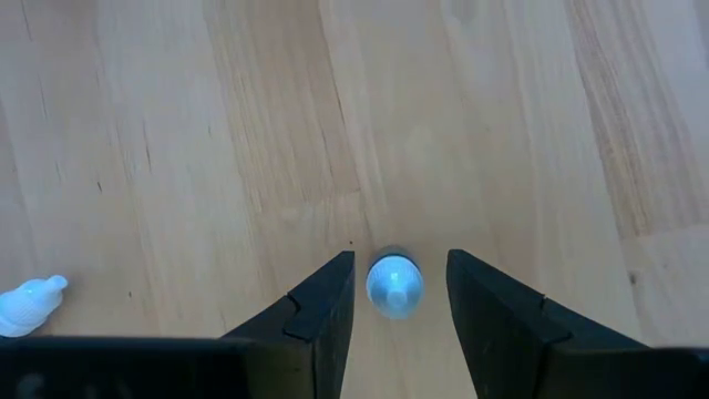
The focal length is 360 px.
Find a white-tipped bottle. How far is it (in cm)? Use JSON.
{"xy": [30, 303], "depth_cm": 13.6}
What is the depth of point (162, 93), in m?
0.148
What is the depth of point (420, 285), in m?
0.123
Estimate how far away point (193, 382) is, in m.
0.036
